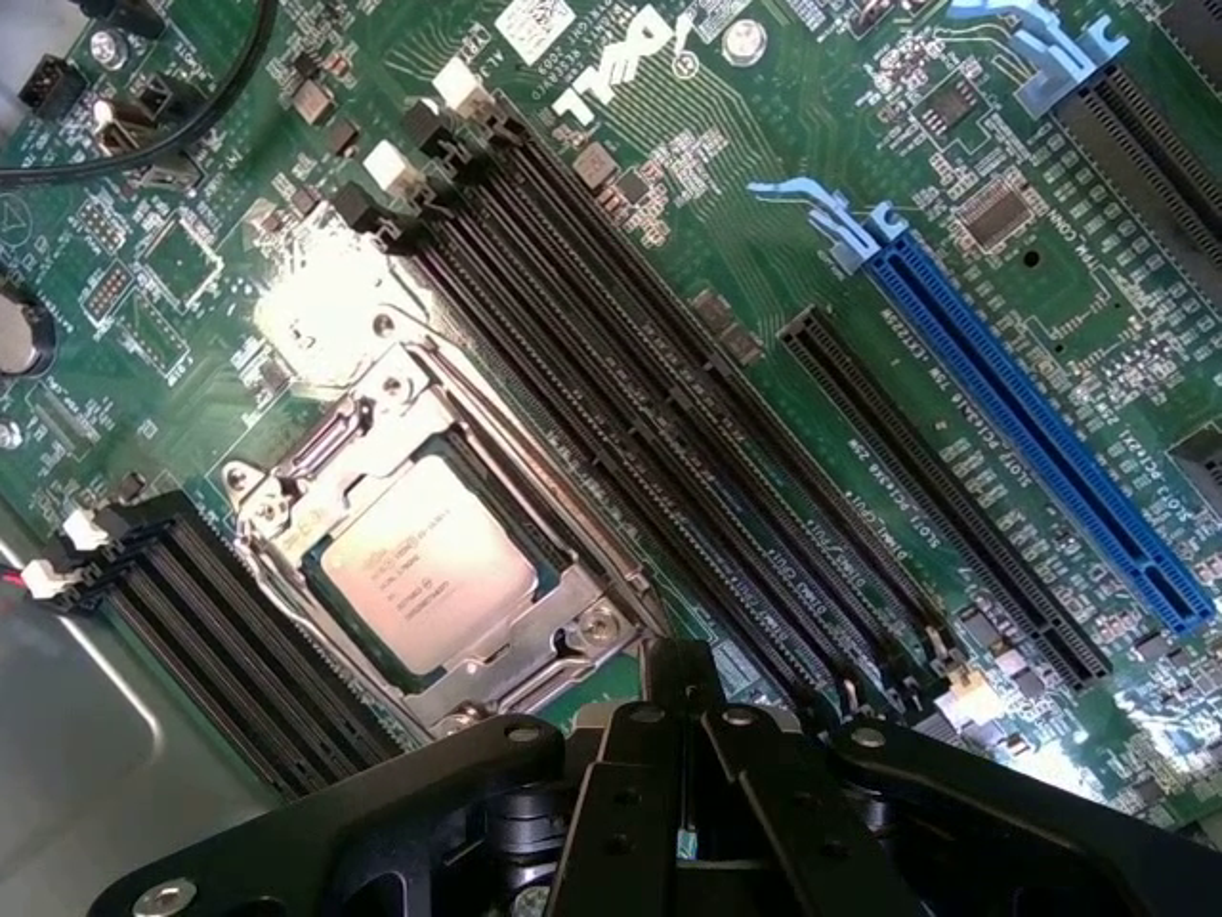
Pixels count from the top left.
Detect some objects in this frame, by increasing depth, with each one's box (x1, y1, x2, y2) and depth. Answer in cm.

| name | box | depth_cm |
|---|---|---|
| black expansion slot | [1054, 65, 1222, 306] | 12.2 |
| blue PCIe slot | [865, 233, 1214, 634] | 13.4 |
| black expansion slot | [779, 309, 1111, 692] | 14.3 |
| black memory slot | [500, 120, 951, 642] | 15.0 |
| black memory slot | [470, 176, 918, 686] | 15.2 |
| black memory slot | [435, 216, 869, 697] | 15.5 |
| black memory slot | [414, 248, 838, 730] | 16.0 |
| silver CPU processor | [223, 344, 664, 741] | 16.8 |
| green motherboard | [0, 0, 1222, 827] | 18.2 |
| black expansion slot | [63, 491, 403, 800] | 19.0 |

